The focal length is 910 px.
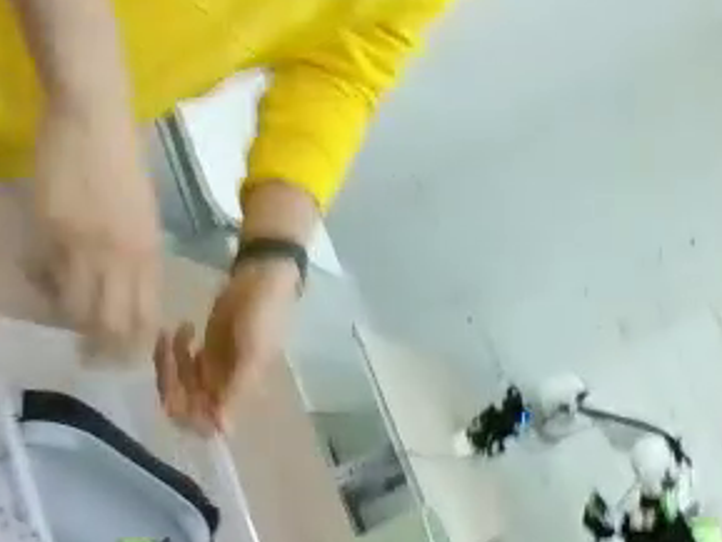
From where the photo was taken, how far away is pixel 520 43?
3.253 m

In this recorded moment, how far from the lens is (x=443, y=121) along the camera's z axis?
3.594m

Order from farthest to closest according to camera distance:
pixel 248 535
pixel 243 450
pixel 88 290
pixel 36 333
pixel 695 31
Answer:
pixel 695 31 > pixel 243 450 > pixel 248 535 > pixel 36 333 > pixel 88 290

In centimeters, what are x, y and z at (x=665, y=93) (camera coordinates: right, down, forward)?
(125.4, -72.9, 354.7)

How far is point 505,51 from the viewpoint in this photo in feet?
10.738

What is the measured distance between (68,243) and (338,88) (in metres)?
0.395

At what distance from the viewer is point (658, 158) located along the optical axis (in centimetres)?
352.3

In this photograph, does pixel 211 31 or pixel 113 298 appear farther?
pixel 211 31

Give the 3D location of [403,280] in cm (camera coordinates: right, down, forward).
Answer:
(18.1, 4.3, 386.3)

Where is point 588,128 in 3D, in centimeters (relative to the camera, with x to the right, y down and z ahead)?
(94.1, -58.9, 364.7)

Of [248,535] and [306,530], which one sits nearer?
[248,535]

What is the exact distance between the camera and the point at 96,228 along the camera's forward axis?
1.620 feet

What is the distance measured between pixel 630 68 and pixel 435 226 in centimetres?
105.4

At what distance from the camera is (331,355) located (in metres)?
2.087

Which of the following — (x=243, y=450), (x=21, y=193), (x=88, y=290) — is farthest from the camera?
(x=243, y=450)

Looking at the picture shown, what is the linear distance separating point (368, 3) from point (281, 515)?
1.882 feet

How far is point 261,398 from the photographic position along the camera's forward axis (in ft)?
3.668

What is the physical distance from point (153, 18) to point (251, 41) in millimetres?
98

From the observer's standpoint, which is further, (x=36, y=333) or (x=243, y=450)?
(x=243, y=450)

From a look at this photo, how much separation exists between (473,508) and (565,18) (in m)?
1.781

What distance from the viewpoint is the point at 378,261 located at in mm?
3913

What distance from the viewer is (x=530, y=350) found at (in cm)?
361.3

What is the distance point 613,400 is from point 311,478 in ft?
8.349
